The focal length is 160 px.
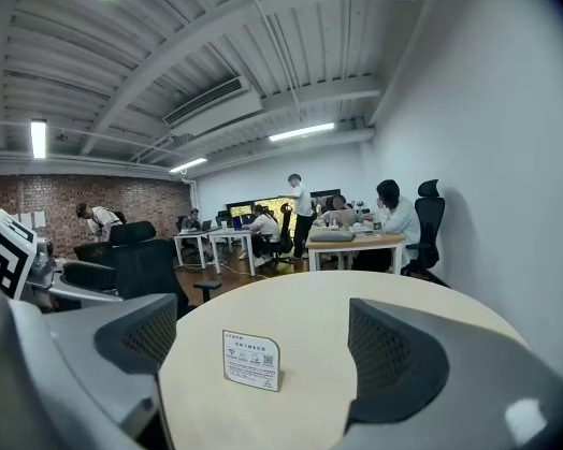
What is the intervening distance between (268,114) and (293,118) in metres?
0.958

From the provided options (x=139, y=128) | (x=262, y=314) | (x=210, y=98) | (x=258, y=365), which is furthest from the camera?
(x=139, y=128)

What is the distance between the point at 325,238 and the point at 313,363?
1076mm

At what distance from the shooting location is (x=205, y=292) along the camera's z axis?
958 millimetres

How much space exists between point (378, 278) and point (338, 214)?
4.314ft

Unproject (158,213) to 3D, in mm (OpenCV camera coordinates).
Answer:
(-3468, -326, 3833)

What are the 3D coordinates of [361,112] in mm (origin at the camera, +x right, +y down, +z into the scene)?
(1780, -2383, 2951)

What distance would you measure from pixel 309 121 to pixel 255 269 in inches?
130.58

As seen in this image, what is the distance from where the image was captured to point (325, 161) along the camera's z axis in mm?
3918

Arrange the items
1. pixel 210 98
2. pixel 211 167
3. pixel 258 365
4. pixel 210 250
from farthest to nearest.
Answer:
pixel 211 167
pixel 210 250
pixel 210 98
pixel 258 365

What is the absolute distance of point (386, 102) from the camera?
6.652 feet

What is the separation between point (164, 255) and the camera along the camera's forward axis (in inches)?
39.80

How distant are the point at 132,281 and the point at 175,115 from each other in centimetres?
231.6

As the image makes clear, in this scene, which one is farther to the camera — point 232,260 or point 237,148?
point 237,148

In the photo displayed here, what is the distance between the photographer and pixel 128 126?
1847mm

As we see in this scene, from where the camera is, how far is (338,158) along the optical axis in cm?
381.3

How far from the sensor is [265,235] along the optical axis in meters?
2.560

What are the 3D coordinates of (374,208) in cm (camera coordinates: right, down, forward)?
(210.9, -35.2, 349.6)

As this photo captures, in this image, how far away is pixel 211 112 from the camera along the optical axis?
1904mm

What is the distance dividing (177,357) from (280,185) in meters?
4.303

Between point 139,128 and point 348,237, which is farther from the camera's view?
point 139,128

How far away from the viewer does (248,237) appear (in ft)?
7.978

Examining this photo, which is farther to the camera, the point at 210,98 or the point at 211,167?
the point at 211,167
